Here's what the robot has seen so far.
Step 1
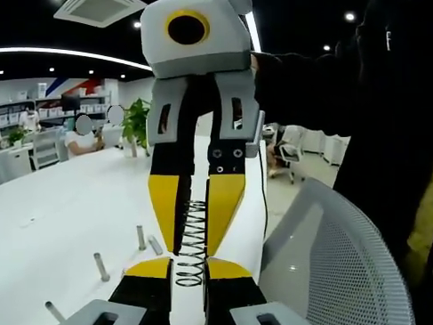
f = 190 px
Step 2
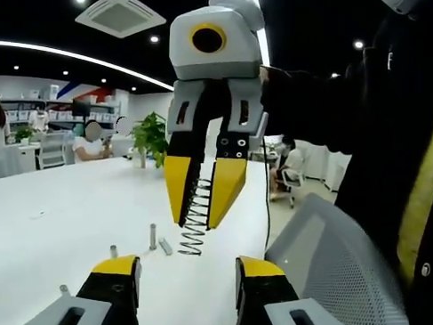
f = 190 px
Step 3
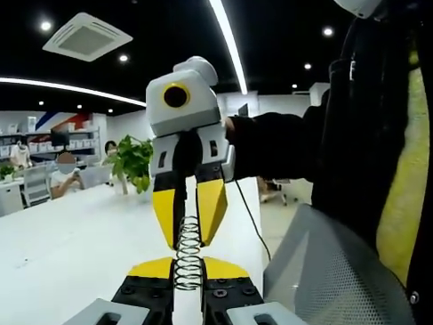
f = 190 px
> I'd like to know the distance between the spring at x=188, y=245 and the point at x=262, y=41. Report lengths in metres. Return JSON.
{"result_m": 3.72}
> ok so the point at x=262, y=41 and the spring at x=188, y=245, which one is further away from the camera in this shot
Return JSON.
{"result": "point at x=262, y=41"}
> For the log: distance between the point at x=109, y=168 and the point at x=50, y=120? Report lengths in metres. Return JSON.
{"result_m": 5.10}
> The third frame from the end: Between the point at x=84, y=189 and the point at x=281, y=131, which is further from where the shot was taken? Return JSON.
{"result": "point at x=281, y=131"}
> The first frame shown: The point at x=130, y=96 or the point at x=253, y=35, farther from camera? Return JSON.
{"result": "point at x=130, y=96"}
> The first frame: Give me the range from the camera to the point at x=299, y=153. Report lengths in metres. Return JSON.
{"result_m": 2.84}
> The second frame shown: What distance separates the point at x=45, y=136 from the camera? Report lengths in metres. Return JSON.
{"result_m": 2.02}
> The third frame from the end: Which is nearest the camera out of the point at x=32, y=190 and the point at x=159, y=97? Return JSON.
{"result": "point at x=159, y=97"}
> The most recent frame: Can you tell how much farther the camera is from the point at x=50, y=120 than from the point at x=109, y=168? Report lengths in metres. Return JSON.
{"result_m": 2.55}
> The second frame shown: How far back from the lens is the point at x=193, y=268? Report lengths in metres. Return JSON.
{"result_m": 0.32}
